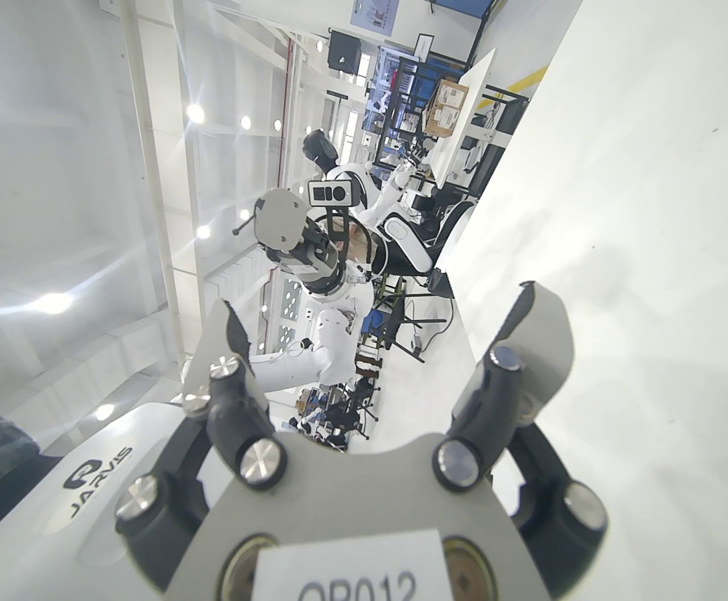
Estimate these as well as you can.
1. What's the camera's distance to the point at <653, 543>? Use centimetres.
approx. 13.1 cm
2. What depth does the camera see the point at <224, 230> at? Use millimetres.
approx. 4709 mm
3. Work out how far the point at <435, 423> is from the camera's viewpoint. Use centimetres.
approx. 198.9 cm
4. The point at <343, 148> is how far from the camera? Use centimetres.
approx. 542.5 cm
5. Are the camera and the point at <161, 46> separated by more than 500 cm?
no
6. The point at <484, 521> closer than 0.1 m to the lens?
yes
